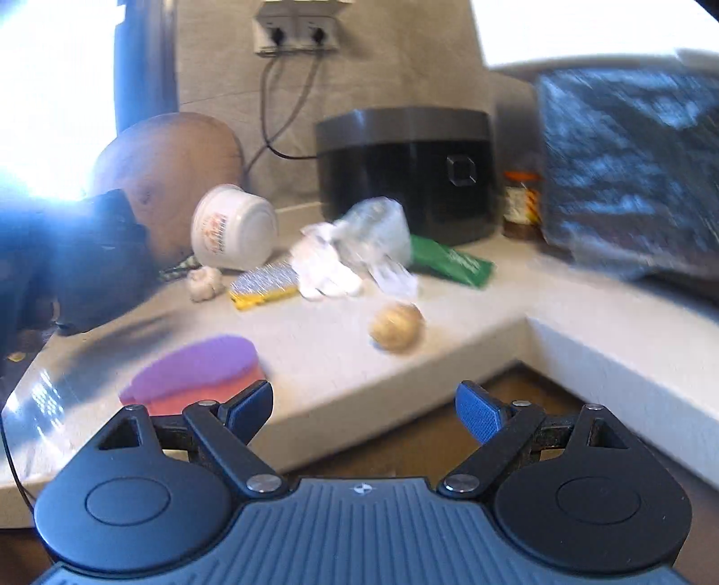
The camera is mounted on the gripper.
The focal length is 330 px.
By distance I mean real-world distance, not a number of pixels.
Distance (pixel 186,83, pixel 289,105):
24.7 cm
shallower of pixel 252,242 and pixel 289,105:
pixel 252,242
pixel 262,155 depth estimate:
67.5 cm
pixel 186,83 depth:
53.7 cm
